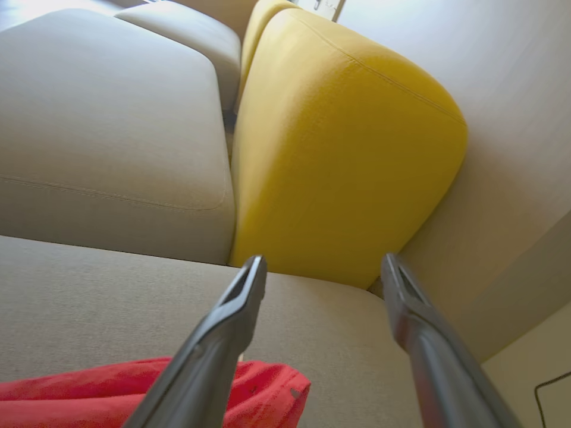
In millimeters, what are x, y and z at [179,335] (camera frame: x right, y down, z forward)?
(-102, 119, 288)

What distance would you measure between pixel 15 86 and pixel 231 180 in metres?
0.456

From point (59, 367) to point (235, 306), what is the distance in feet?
0.794

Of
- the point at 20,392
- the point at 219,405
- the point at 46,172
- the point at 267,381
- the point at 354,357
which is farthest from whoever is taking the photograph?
the point at 46,172

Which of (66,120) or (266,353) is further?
(66,120)

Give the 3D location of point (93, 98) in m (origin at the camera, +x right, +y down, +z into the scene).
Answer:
(-0.409, -0.245, 0.687)

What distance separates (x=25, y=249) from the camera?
332mm

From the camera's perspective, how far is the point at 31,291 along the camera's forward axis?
0.286 metres

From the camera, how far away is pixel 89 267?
1.091 ft

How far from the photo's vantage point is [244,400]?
249 millimetres

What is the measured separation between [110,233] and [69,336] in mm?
275

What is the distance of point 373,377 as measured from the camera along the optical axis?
0.312 m

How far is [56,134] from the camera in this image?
21.40 inches

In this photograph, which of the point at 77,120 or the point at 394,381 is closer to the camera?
the point at 394,381

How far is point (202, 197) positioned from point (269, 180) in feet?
0.549

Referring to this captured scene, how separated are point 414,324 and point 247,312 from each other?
0.047 meters

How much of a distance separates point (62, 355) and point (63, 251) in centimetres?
13.7

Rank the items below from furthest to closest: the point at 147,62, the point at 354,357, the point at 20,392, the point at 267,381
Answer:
the point at 147,62
the point at 354,357
the point at 267,381
the point at 20,392

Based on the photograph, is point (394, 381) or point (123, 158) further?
point (123, 158)

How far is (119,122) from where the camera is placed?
64.5 cm

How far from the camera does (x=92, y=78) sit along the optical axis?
77.3 centimetres

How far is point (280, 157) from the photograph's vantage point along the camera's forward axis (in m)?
0.438

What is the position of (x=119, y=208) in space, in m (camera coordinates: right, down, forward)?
(-0.266, -0.007, 0.504)
